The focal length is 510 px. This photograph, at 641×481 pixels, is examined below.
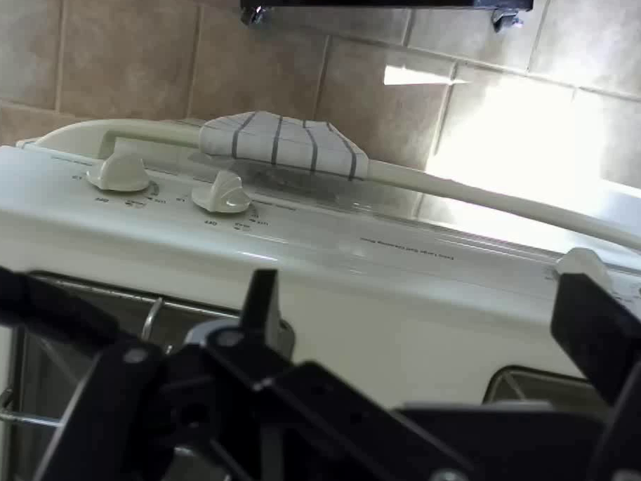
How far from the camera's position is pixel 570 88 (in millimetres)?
1273

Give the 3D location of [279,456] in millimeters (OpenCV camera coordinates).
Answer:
(-8, 41, 98)

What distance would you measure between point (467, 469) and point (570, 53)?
55.17 inches

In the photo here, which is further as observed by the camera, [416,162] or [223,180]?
[416,162]

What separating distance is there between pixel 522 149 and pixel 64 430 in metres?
1.367

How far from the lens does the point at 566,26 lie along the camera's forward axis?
1.230 meters

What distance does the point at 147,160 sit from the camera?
0.566 m

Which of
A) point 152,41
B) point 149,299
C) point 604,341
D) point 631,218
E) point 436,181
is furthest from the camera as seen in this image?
point 152,41

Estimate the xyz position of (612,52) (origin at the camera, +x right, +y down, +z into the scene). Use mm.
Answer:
(712, -459, 1257)

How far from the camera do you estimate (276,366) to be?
0.104 meters

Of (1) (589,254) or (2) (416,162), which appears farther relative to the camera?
(2) (416,162)

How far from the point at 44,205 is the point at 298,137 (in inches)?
10.07

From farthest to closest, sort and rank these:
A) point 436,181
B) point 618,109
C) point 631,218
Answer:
point 618,109, point 631,218, point 436,181

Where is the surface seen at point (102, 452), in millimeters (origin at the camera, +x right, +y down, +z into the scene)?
(-35, 34, 82)

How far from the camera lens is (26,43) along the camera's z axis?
118.2 cm

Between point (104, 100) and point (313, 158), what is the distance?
36.23 inches

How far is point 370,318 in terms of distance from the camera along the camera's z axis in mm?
421

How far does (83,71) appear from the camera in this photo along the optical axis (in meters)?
1.206

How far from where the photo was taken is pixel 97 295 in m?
0.411

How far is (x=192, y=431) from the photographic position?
0.114 metres

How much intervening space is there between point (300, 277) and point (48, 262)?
19.9 centimetres

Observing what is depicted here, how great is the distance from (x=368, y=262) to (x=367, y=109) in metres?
0.887

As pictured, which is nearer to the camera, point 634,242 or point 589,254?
point 589,254
